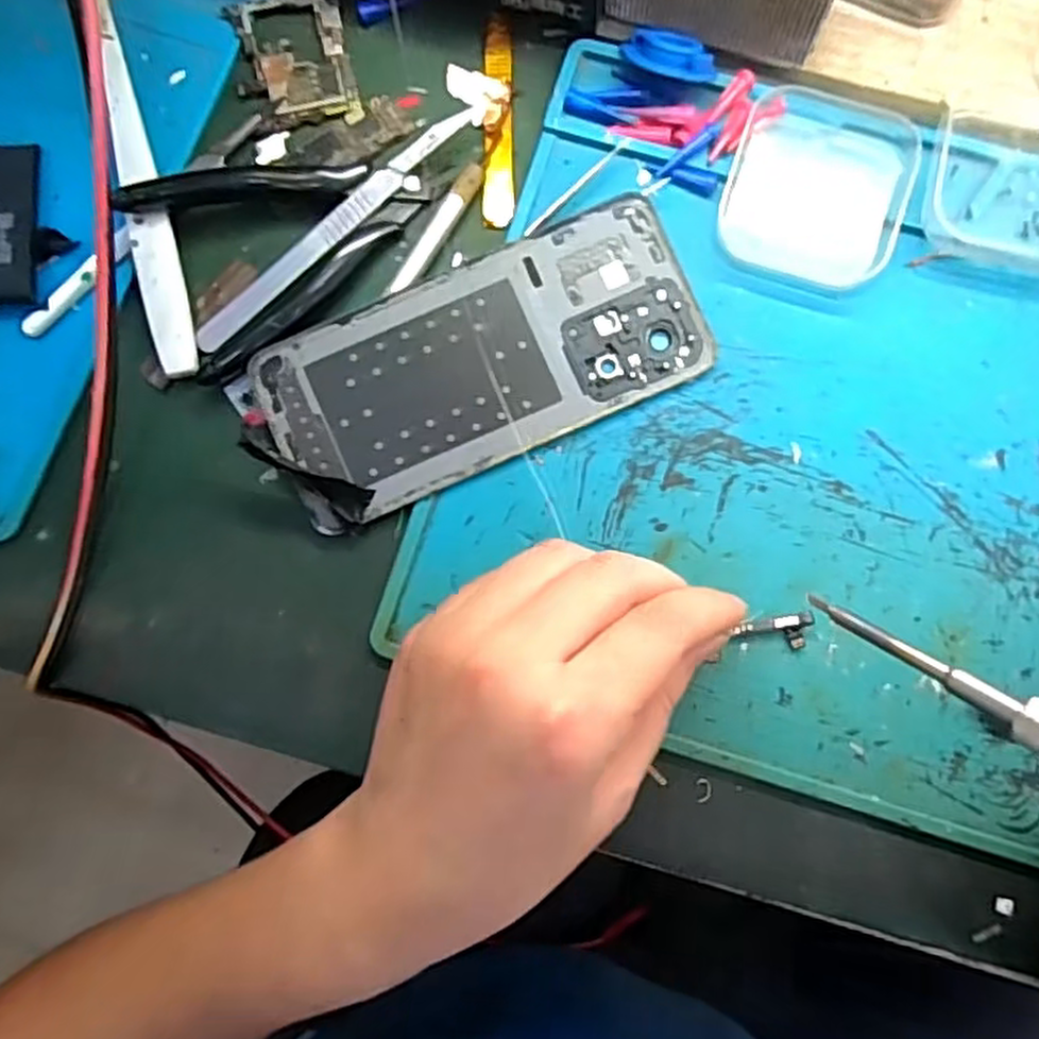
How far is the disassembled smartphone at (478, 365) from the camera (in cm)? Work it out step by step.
Edge pixels: (250, 452), (678, 264)
Physical size across the view ≈ 16.8 cm
Size in pixels = √((678 - 250)² + (452 - 264)²) = 467 px
Focal length ≈ 790 px
Distance = focal length × physical size / size in pixels = 790 × 16.8 / 467 = 28.4 cm
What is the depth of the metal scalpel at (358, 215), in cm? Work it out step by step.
Edge pixels: (196, 342), (490, 101)
Physical size across the view ≈ 14.2 cm
Size in pixels = √((490 - 196)² + (342 - 101)²) = 380 px
Distance = focal length × physical size / size in pixels = 790 × 14.2 / 380 = 29.5 cm
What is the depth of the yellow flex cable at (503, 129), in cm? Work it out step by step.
Edge pixels: (499, 13), (497, 230)
Physical size across the view ≈ 8.4 cm
Size in pixels = √((499 - 497)² + (230 - 13)²) = 217 px
Distance = focal length × physical size / size in pixels = 790 × 8.4 / 217 = 30.6 cm
